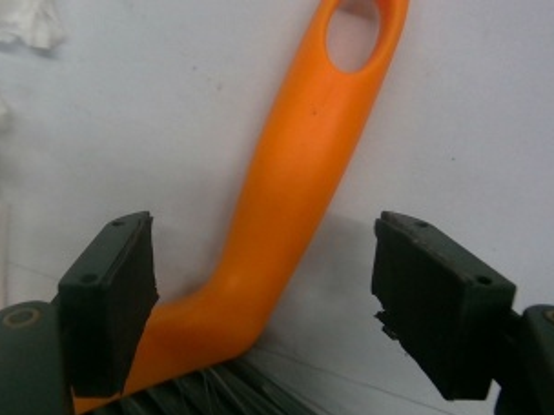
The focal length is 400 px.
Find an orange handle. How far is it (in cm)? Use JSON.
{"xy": [205, 328], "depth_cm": 10.4}
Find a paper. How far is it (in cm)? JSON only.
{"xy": [2, 20], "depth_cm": 11.1}
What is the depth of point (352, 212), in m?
0.119
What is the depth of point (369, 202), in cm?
11.8
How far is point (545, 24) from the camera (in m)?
0.113
